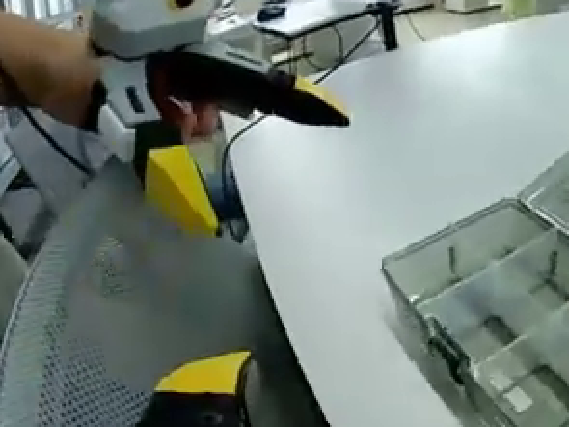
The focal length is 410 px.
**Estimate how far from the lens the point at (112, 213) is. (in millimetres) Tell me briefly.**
It's about 285 millimetres away.

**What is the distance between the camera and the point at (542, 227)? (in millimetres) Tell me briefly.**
It's roughly 241 millimetres from the lens.

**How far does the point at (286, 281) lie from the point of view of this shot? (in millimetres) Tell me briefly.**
About 359 millimetres.

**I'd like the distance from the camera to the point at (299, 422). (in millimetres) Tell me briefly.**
Looks like 256 millimetres.

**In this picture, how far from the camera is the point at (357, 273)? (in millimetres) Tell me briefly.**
Roughly 336 millimetres from the viewpoint.

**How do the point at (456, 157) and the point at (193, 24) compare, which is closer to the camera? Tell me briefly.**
The point at (193, 24) is the nearer one.

